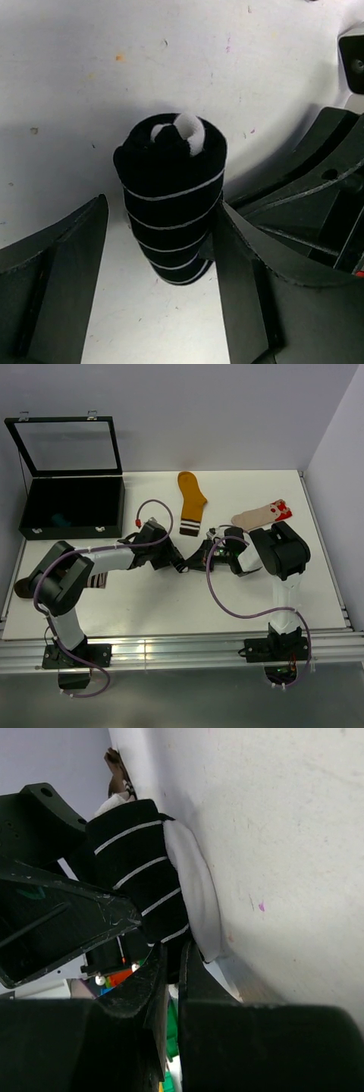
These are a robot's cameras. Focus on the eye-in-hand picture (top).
<question>Please estimate the fingertips' distance from the striped sock at (x=172, y=198). No need to be exact.</question>
<answer>3cm.</answer>
